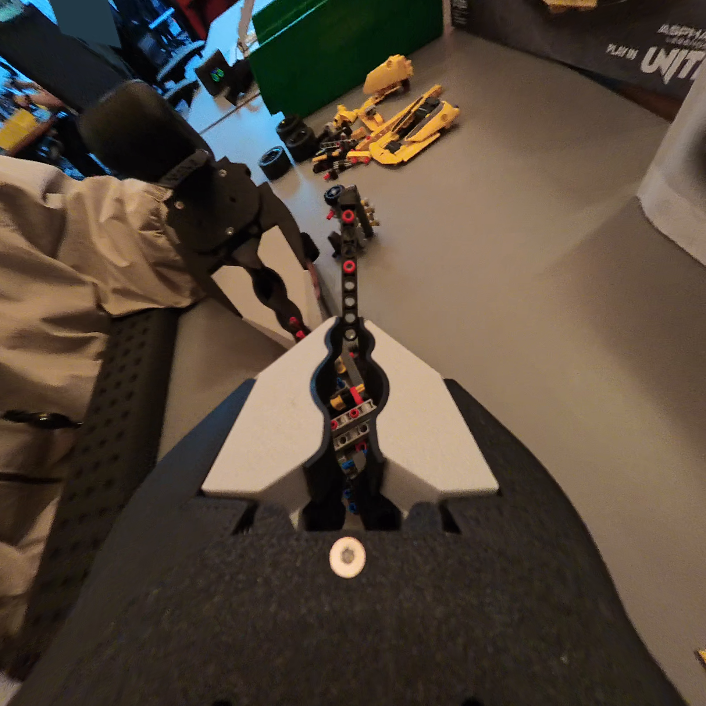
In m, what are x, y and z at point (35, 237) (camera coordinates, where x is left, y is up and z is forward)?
(0.335, 0.122, 0.313)

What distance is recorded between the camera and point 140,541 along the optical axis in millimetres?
55

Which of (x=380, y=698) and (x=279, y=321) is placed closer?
(x=380, y=698)

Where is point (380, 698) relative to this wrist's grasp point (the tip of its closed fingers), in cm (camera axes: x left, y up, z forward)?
(-0.4, -5.8, -11.6)

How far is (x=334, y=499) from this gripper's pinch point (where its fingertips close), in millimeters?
122

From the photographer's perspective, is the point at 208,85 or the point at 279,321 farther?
the point at 208,85

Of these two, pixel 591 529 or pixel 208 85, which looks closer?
pixel 591 529

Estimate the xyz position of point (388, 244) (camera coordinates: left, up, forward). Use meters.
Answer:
(-0.035, 0.106, 0.290)

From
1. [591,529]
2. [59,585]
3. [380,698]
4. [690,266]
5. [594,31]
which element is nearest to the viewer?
[380,698]

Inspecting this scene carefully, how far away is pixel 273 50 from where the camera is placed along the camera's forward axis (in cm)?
41.2

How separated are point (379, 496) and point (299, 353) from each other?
0.388 feet

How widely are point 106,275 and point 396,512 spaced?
0.417 meters

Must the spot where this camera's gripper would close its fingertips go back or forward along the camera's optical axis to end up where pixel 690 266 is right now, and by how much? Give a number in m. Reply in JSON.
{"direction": "forward", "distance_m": 0.029}

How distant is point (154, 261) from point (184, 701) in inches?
15.55

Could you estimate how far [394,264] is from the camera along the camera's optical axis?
275 millimetres

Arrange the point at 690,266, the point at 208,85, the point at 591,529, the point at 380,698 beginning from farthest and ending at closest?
the point at 208,85 → the point at 690,266 → the point at 591,529 → the point at 380,698

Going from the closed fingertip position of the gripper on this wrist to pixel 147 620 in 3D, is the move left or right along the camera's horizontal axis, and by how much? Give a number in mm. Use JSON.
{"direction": "left", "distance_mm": 29}

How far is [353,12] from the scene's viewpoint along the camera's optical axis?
1.297 ft

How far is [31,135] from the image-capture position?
7.354ft

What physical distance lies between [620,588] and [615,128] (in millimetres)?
331

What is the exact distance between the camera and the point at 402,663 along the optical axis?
0.039m

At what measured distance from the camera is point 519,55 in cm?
34.5

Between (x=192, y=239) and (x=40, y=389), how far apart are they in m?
0.245

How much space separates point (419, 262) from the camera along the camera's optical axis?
0.870ft

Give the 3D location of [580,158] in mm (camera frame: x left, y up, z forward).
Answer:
(-191, 163, 248)

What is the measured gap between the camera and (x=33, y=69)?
0.830 metres

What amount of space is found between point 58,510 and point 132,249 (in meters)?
0.268
